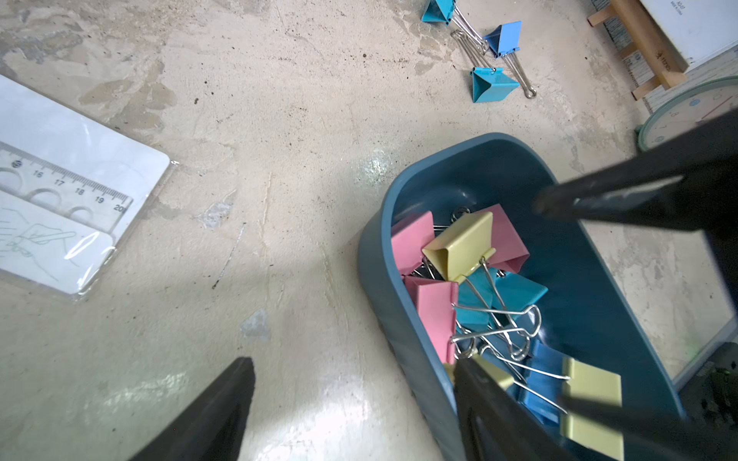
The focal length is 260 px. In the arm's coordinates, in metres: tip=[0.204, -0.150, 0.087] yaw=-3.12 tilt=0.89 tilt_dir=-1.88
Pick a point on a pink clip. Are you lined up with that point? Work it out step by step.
Pink clip: pixel (413, 234)
Where the gripper would land if it went straight down: (317, 353)
Offset right in the image ≈ 0.059 m
Offset up in the image ≈ 0.072 m
Image right, in the arm's axes = (cos(yaw), sin(yaw)) = (cos(-3.12), sin(-3.12)) = (-1.000, -0.022)
Image up, in the arm's axes = (-sin(yaw), cos(yaw)) = (0.022, -1.000)
Move = offset right × image right + offset up × image up = 0.059 × (-1.000, -0.022) + 0.072 × (0.022, -1.000) = (-0.057, -0.073) m
New position = tip + move = (0.204, -0.150) + (-0.057, -0.073) = (0.147, -0.223) m
Distance to move = √((-0.057)² + (-0.073)²) = 0.093 m
Lined up (within 0.02 m)? 0.093 ≥ 0.02, so no
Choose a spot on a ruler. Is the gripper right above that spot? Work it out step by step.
Ruler: pixel (90, 202)
Where the gripper would land if it went straight down: (317, 353)
Offset right in the image ≈ -0.125 m
Offset up in the image ≈ 0.070 m
Image right, in the arm's axes = (cos(yaw), sin(yaw)) = (cos(-3.12), sin(-3.12)) = (-1.000, -0.022)
Image up, in the arm's axes = (-sin(yaw), cos(yaw)) = (0.022, -1.000)
Move = offset right × image right + offset up × image up = -0.125 × (-1.000, -0.022) + 0.070 × (0.022, -1.000) = (0.127, -0.067) m
New position = tip + move = (0.204, -0.150) + (0.127, -0.067) = (0.331, -0.217) m
Distance to move = √(0.127² + (-0.067)²) = 0.144 m
Lined up (within 0.02 m)? 0.144 ≥ 0.02, so no
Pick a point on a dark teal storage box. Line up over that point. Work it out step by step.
Dark teal storage box: pixel (490, 170)
Where the gripper would land if it went straight down: (317, 353)
Offset right in the image ≈ 0.126 m
Offset up in the image ≈ 0.126 m
Image right, in the arm's axes = (cos(yaw), sin(yaw)) = (cos(-3.12), sin(-3.12)) = (-1.000, -0.022)
Image up, in the arm's axes = (-sin(yaw), cos(yaw)) = (0.022, -1.000)
Move = offset right × image right + offset up × image up = 0.126 × (-1.000, -0.022) + 0.126 × (0.022, -1.000) = (-0.123, -0.129) m
New position = tip + move = (0.204, -0.150) + (-0.123, -0.129) = (0.081, -0.279) m
Distance to move = √((-0.123)² + (-0.129)²) = 0.178 m
Lined up already (within 0.02 m)? 0.178 ≥ 0.02, so no
